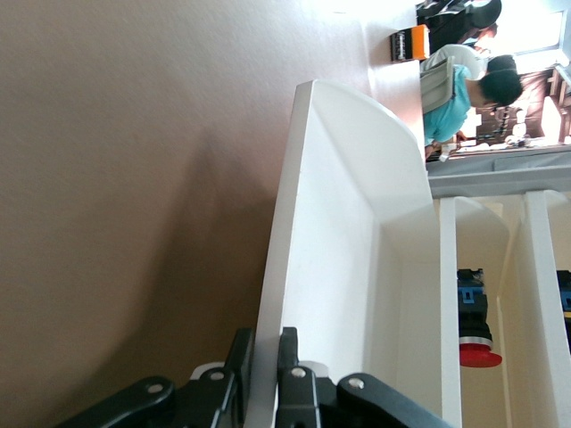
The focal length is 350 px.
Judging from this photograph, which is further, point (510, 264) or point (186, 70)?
point (510, 264)

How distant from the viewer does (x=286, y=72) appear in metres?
0.35

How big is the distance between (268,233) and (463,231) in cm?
18.4

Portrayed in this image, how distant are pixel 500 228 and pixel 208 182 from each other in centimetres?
26.9

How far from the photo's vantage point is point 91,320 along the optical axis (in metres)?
0.17

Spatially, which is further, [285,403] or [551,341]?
[551,341]

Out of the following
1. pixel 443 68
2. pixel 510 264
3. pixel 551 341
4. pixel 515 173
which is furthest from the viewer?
pixel 443 68

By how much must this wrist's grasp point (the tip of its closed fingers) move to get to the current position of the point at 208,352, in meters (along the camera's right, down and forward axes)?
(-0.047, 0.034, 0.082)

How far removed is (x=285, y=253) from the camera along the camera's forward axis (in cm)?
15.9

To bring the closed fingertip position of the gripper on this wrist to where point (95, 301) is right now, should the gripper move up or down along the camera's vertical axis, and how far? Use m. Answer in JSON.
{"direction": "up", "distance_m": 0.020}

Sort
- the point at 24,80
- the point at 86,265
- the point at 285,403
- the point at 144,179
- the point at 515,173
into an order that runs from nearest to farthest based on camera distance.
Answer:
the point at 285,403 → the point at 24,80 → the point at 86,265 → the point at 144,179 → the point at 515,173

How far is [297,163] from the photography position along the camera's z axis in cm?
18.4

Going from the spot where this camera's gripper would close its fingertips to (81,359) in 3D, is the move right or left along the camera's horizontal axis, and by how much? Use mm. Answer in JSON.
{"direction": "left", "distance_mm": 89}

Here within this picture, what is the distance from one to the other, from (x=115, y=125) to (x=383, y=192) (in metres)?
0.21

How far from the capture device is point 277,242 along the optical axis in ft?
0.54

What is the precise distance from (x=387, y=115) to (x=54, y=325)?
0.23 meters

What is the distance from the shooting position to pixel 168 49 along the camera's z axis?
214 millimetres

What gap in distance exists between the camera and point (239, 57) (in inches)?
11.08

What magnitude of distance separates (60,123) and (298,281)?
0.15 metres

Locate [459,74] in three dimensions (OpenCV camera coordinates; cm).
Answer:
(104.0, -87.0, 207.8)

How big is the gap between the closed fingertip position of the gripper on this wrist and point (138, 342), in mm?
80

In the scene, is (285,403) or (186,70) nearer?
(285,403)

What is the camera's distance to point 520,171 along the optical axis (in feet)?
0.93

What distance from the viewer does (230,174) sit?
0.888 feet

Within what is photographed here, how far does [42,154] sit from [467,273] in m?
0.31

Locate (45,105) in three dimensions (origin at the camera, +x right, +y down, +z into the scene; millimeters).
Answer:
(-108, -50, 151)

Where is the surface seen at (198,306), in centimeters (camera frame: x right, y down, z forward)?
(-6.2, 6.1, 23.8)
